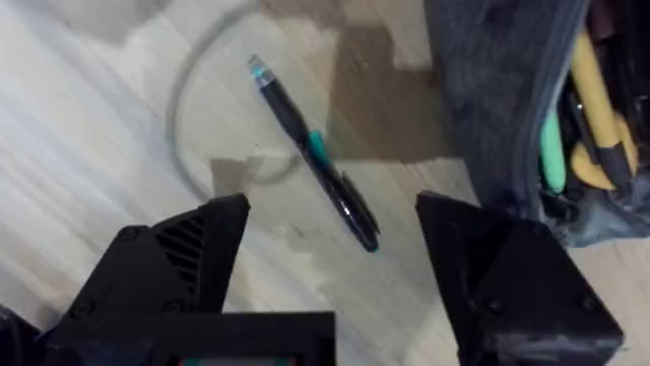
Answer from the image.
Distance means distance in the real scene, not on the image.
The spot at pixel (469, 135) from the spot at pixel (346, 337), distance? About 7.8 inches.
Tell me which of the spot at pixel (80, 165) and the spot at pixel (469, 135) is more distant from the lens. The spot at pixel (80, 165).
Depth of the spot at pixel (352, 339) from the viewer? About 11.8 inches.
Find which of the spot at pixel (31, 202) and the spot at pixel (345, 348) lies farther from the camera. The spot at pixel (345, 348).
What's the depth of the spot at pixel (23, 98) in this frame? About 8.9 inches.
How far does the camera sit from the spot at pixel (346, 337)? About 11.8 inches.
